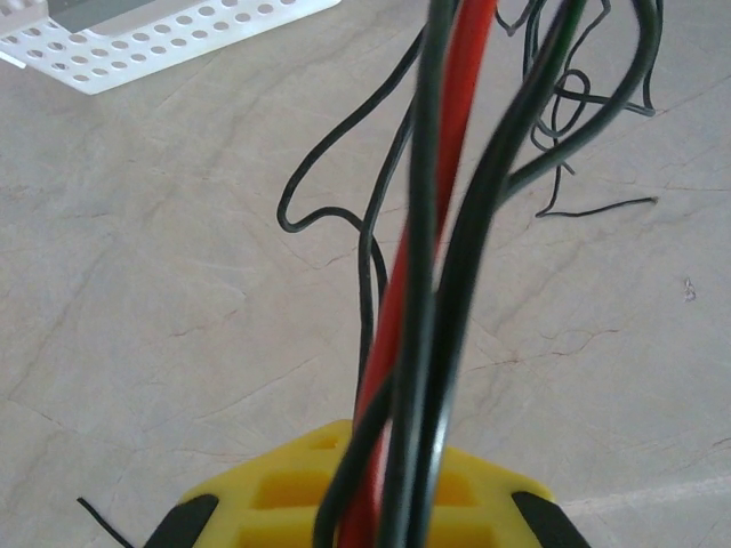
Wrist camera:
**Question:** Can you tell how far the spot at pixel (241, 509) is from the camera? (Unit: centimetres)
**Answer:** The estimated depth of the spot at pixel (241, 509) from the camera is 6.1 cm.

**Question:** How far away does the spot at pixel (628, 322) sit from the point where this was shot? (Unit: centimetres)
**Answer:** The spot at pixel (628, 322) lies at roughly 22.1 cm from the camera.

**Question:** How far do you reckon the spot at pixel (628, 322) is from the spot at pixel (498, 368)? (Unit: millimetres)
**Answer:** A straight line from the spot at pixel (628, 322) to the spot at pixel (498, 368) would be 67 mm long.

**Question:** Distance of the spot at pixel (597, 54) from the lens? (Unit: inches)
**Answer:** The distance from the camera to the spot at pixel (597, 54) is 9.2 in.

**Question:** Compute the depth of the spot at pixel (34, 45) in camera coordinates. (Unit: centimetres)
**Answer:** The camera is separated from the spot at pixel (34, 45) by 24.3 cm.

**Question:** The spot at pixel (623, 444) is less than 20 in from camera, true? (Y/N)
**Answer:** Y

